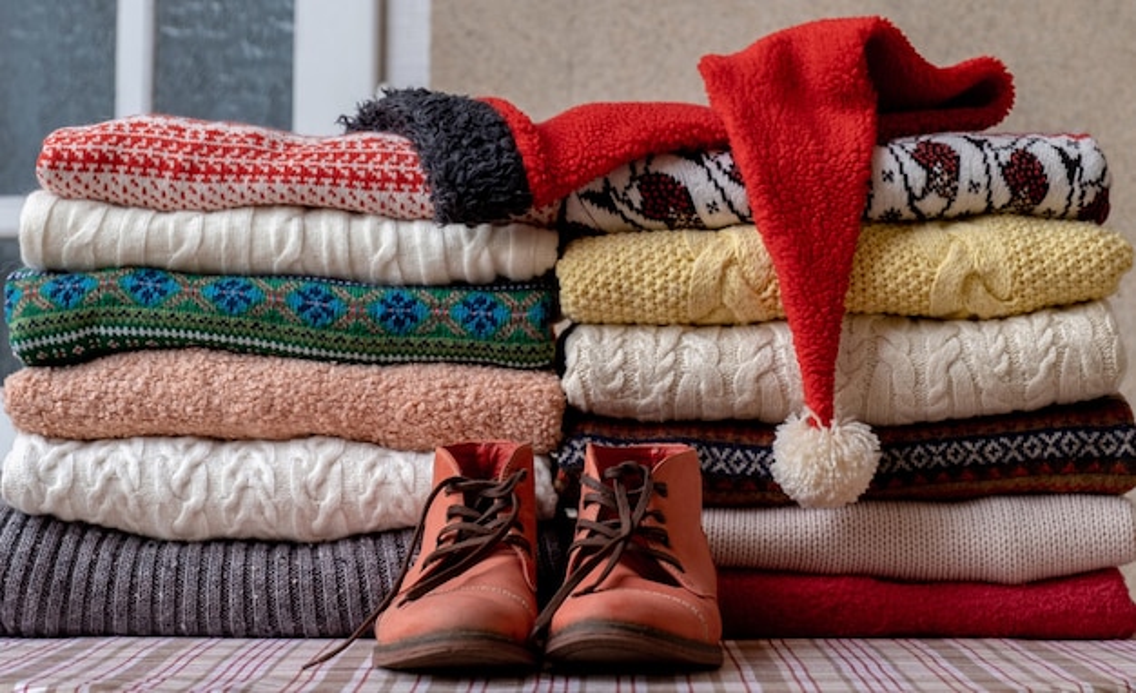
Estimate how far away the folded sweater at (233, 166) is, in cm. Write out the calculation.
Edge pixels: (37, 159), (422, 171)
Physical size: about 28.3 cm
Size in pixels = sqrt((422 - 37)^2 + (171 - 159)^2) = 385 px
Focal length: about 1160 px
Distance = focal length * physical size / size in pixels = 1160 * 28.3 / 385 = 85.3 cm
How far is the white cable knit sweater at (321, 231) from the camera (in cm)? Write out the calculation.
Edge pixels: (20, 228), (559, 252)
Physical size: about 39.9 cm
Size in pixels = sqrt((559 - 20)^2 + (252 - 228)^2) = 540 px
Distance = focal length * physical size / size in pixels = 1160 * 39.9 / 540 = 85.7 cm
